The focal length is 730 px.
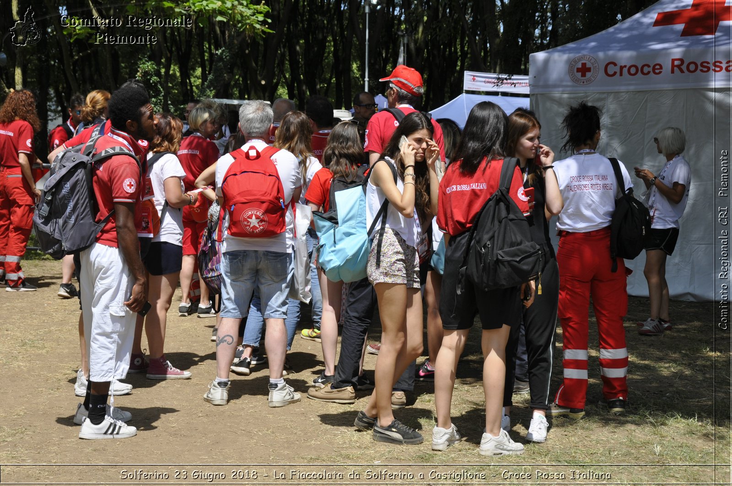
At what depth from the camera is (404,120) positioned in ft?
14.3

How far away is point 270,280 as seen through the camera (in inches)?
202

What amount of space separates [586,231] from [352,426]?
6.74 feet

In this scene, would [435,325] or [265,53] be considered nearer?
[435,325]

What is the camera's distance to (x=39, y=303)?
28.7 feet

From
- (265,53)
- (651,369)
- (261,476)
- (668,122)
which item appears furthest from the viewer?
(265,53)

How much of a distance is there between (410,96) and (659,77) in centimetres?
397

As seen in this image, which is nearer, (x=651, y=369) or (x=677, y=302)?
(x=651, y=369)

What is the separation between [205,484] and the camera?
3.76 meters

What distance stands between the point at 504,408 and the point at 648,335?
3.60 m

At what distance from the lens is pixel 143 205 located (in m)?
5.12

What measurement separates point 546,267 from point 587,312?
62 cm

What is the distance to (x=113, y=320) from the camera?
430 centimetres

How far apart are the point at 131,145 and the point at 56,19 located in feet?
56.8

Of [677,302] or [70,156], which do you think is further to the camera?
[677,302]

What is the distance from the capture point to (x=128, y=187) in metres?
4.19

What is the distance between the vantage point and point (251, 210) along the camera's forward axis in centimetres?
484

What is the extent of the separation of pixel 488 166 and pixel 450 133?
1.74 meters

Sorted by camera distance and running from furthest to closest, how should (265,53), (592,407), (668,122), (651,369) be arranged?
(265,53)
(668,122)
(651,369)
(592,407)

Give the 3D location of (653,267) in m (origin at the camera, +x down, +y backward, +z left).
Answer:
(0.26, -7.61, -3.01)

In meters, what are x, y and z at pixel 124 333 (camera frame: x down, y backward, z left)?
(0.55, -4.39, 1.46)

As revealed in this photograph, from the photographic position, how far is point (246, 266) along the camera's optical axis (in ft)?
16.6

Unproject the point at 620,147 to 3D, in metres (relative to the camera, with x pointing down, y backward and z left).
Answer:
(-1.22, -9.36, -3.27)
